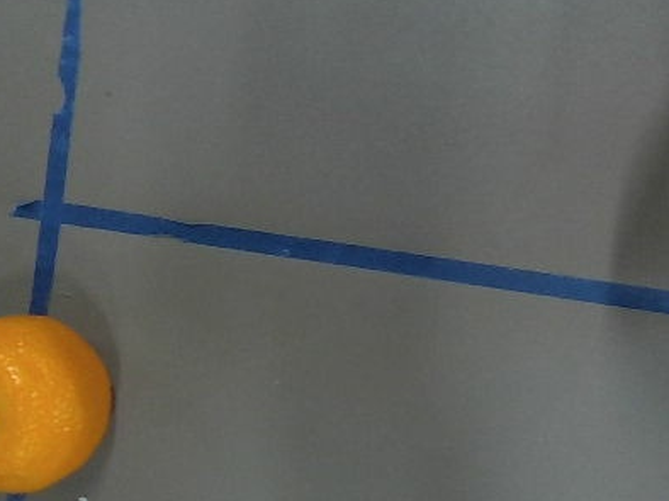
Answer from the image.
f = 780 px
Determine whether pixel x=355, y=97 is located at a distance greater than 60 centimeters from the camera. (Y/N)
N

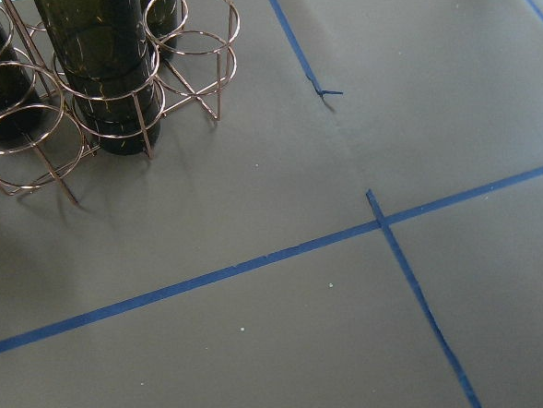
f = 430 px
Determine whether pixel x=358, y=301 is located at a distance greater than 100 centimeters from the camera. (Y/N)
N

